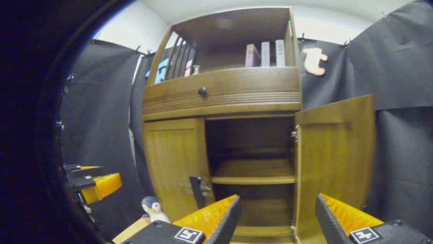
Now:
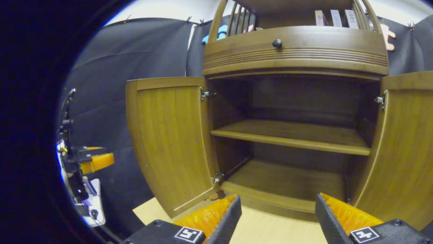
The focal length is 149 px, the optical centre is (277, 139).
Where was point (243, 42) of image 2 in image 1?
[175, 89]
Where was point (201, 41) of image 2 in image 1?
[144, 76]
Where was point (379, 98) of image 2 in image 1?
[294, 133]
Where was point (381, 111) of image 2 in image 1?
[296, 144]
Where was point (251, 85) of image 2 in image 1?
hidden
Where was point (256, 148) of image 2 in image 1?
hidden
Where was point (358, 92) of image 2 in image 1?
[286, 123]
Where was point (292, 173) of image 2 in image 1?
hidden
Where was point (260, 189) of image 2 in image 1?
hidden
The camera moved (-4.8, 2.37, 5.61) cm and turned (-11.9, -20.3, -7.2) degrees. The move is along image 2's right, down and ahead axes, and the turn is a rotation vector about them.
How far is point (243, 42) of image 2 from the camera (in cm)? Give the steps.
In image 1: (175, 89)
Lens distortion: too large to triangulate
Depth by eye ≈ 30.4 cm
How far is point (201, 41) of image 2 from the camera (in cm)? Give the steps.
In image 1: (144, 76)
Lens distortion: too large to triangulate
Depth by eye ≈ 67.8 cm
